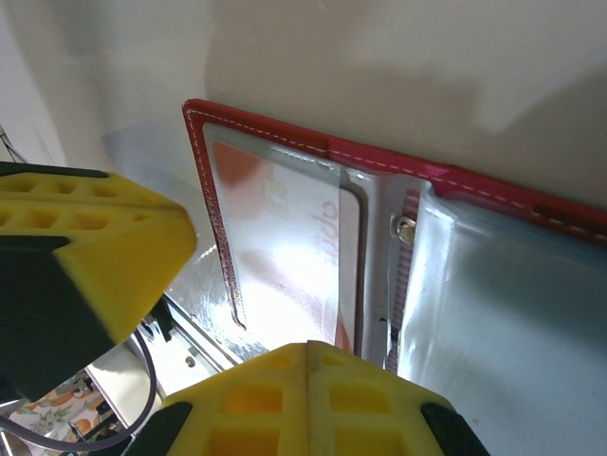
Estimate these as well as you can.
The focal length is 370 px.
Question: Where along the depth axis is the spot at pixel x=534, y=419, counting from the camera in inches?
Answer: About 3.1 inches from the camera.

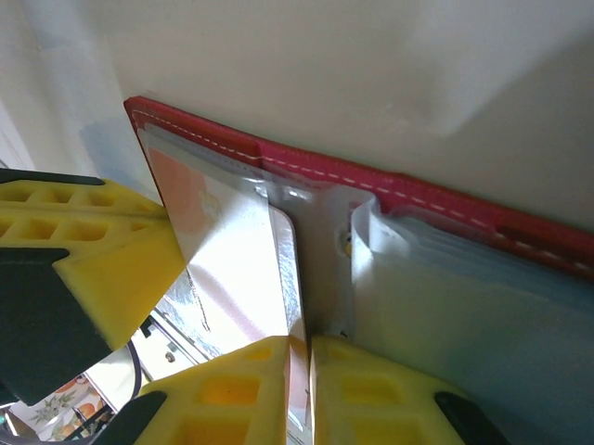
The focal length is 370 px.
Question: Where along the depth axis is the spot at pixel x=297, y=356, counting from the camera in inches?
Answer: About 3.7 inches from the camera.

